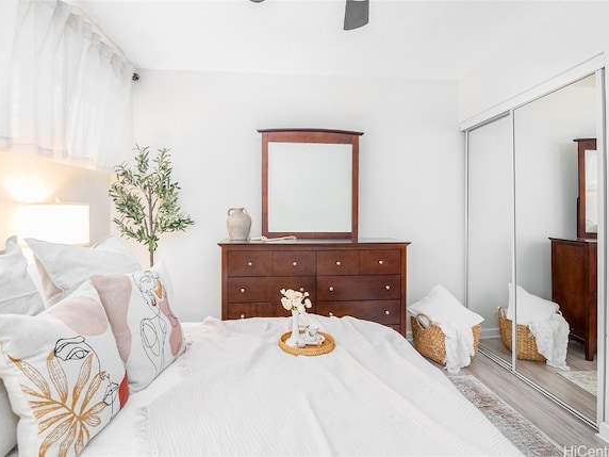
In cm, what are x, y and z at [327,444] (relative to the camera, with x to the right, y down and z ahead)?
(6, 54, 84)

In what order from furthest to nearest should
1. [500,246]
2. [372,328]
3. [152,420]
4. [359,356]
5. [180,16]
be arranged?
[500,246] → [180,16] → [372,328] → [359,356] → [152,420]

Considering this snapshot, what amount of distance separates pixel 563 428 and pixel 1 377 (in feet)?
8.71

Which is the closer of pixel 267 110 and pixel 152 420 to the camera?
pixel 152 420

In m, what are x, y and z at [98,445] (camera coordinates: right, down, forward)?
(-0.55, 0.58, 0.90)

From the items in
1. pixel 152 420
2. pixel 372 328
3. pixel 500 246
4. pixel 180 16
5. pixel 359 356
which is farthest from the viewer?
pixel 500 246

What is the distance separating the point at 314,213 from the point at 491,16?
1979mm

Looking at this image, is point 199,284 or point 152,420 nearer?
point 152,420

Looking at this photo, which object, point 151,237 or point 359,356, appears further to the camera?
point 151,237

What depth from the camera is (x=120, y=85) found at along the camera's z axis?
2.88m

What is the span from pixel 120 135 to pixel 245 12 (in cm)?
151

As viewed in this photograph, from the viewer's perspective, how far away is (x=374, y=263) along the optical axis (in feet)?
9.06

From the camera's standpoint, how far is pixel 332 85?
10.7ft

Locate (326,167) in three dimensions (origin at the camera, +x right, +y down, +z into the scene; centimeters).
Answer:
(21, -57, 314)

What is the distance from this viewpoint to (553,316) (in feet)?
7.39

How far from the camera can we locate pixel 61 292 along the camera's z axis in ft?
4.17

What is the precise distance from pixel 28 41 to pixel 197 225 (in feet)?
5.74

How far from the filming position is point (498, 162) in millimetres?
2841

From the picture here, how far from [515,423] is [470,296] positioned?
56.6 inches

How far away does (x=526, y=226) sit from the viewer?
2.50m

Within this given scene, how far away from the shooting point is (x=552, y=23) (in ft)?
7.22

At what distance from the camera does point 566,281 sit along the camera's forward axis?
211 centimetres

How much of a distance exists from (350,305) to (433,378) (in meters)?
1.56
